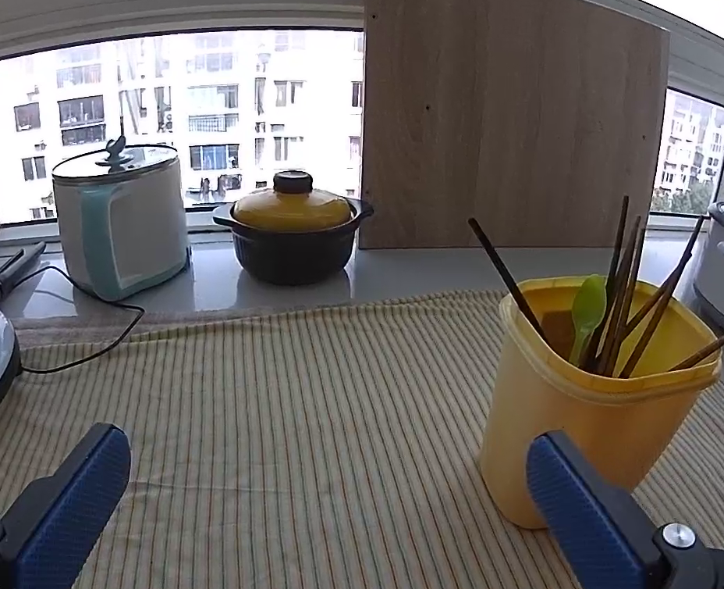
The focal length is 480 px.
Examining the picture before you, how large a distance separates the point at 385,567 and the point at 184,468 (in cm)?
15.5

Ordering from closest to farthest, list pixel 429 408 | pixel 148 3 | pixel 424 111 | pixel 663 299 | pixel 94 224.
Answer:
1. pixel 663 299
2. pixel 429 408
3. pixel 94 224
4. pixel 148 3
5. pixel 424 111

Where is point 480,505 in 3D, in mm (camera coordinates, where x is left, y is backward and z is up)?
(-84, -303, -144)

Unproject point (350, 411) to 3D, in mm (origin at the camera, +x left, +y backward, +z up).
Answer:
(8, -380, -94)

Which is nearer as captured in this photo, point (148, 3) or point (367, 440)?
point (367, 440)

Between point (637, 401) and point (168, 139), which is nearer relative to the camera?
point (637, 401)

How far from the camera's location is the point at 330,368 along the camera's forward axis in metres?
0.426

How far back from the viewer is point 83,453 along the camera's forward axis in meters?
0.082

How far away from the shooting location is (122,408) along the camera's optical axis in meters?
0.352

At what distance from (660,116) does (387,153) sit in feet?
1.666

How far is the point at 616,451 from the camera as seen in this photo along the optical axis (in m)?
0.237

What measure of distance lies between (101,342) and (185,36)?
0.429 meters

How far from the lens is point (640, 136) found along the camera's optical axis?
68.7 cm

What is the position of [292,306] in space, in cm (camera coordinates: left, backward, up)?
(7.6, -52.1, -1.3)

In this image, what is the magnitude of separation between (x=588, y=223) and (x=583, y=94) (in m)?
0.213

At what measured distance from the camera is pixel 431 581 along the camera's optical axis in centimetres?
25.0

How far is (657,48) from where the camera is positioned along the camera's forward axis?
2.045 ft

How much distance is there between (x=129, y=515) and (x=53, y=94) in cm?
58.8

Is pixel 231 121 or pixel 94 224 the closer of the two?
pixel 94 224

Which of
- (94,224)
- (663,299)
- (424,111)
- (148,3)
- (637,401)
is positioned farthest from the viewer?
(424,111)

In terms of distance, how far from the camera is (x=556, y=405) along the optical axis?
0.233 metres

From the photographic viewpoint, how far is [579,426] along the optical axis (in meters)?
0.228

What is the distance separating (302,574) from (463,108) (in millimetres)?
577
